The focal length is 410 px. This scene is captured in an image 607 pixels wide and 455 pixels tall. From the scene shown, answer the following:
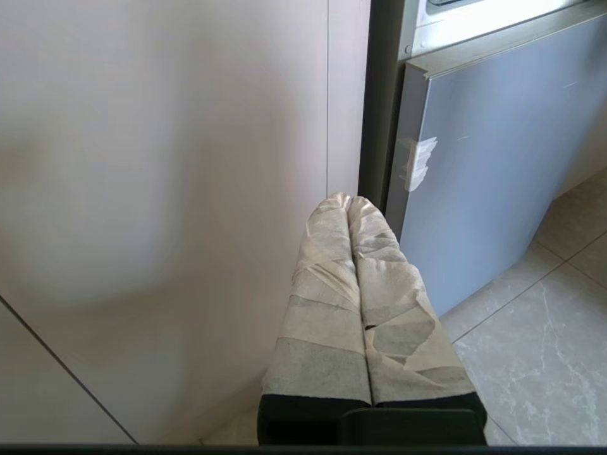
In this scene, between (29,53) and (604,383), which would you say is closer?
(29,53)

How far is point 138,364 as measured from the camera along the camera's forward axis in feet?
2.141

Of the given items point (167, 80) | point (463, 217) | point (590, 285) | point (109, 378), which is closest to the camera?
point (167, 80)

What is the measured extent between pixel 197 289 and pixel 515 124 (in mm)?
606

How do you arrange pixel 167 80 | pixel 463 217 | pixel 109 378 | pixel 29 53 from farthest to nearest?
pixel 463 217, pixel 109 378, pixel 167 80, pixel 29 53

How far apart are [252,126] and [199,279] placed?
24.5cm

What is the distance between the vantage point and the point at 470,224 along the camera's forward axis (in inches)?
34.23

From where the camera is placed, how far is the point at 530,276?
126.8 cm

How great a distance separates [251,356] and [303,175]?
419mm

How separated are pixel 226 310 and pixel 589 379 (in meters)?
0.949

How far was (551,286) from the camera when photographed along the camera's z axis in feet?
4.071

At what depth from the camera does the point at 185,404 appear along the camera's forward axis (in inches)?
31.79

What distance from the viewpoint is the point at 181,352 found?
27.51 inches

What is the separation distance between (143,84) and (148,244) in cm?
20.3

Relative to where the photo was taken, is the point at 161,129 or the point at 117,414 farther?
the point at 117,414

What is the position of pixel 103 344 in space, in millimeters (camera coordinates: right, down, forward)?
(-282, 163, 583)

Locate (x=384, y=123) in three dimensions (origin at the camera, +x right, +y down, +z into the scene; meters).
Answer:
(0.121, -0.159, 0.633)

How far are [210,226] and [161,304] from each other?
0.460 ft

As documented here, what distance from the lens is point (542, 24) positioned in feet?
2.157

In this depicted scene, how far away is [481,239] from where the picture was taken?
0.959 metres

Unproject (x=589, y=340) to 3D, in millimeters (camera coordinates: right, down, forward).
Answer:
(772, 307, 1115)

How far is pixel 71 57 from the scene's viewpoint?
14.16 inches
